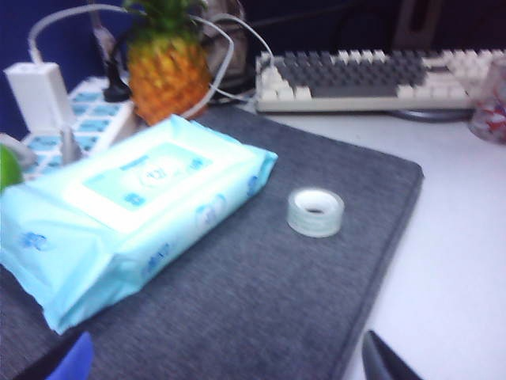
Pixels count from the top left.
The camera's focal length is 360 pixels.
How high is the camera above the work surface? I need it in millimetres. Approx. 230 mm.
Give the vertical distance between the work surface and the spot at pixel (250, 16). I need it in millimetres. Approx. 110 mm.
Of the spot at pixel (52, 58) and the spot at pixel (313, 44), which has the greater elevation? The spot at pixel (52, 58).
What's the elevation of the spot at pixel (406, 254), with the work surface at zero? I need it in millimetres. Approx. 0 mm.
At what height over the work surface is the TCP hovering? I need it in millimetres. Approx. 143 mm.
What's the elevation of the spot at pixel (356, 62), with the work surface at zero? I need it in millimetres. Approx. 54 mm.
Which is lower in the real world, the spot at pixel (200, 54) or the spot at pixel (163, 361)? The spot at pixel (163, 361).
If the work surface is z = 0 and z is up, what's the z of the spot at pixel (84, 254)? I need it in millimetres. Approx. 66 mm.
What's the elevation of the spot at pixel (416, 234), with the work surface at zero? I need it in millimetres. Approx. 0 mm.
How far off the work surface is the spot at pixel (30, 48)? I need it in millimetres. Approx. 113 mm.
